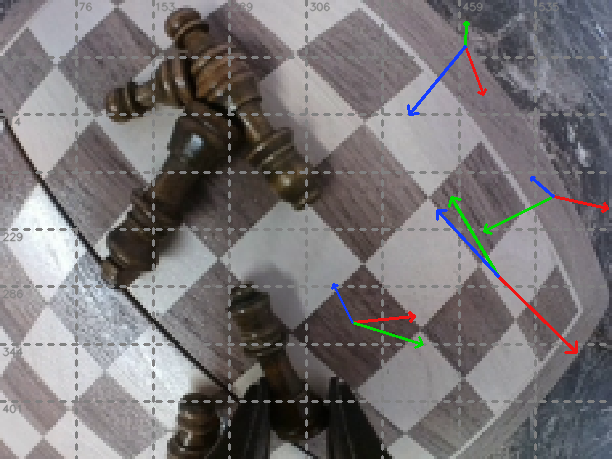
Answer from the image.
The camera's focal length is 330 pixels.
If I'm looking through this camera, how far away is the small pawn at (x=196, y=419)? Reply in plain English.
About 3.3 in from the camera.
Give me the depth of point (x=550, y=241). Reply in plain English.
It's 4.1 in away.
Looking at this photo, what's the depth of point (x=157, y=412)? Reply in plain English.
It's 3.7 in away.
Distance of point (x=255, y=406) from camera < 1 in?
no
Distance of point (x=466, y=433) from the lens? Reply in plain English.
Its depth is about 4.1 in.
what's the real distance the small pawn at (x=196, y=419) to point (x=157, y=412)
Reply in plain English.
approx 0.9 in
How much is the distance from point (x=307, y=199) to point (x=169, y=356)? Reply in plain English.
Roughly 2.5 in.
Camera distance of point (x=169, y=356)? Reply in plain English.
I'd say 3.7 in.
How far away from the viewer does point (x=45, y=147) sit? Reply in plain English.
I'd estimate 3.4 in.
